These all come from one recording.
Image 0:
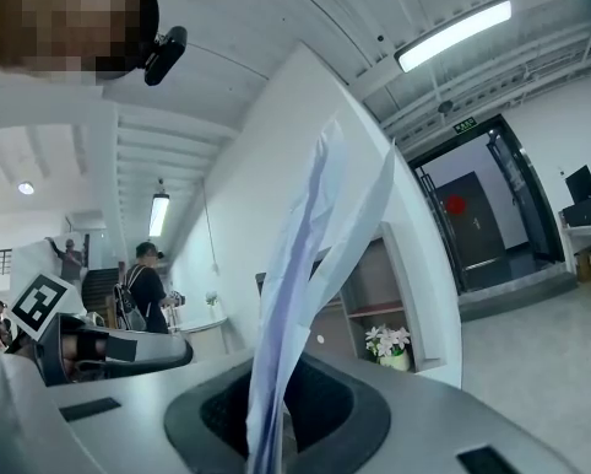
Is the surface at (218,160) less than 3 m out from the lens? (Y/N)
Y

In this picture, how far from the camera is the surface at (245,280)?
around 1.55 m

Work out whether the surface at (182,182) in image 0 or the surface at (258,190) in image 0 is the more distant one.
the surface at (182,182) in image 0

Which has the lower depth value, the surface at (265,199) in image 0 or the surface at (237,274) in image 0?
the surface at (265,199) in image 0

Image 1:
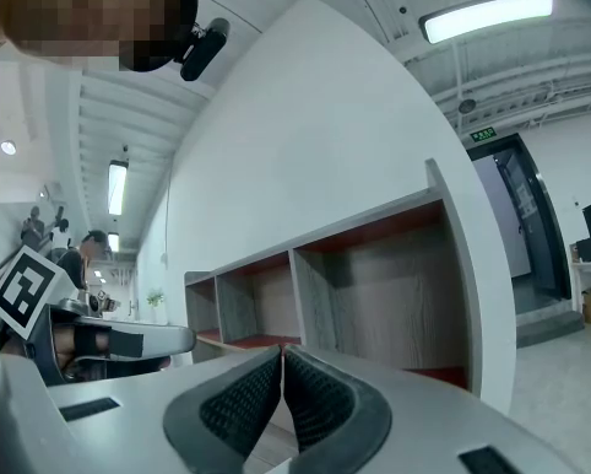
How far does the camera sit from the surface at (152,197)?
around 2.34 m

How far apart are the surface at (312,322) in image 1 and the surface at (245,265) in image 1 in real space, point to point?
around 0.21 m

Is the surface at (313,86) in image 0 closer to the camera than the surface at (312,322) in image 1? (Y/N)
N

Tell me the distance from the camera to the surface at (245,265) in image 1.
around 0.43 m

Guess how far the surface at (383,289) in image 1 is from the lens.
around 0.34 m

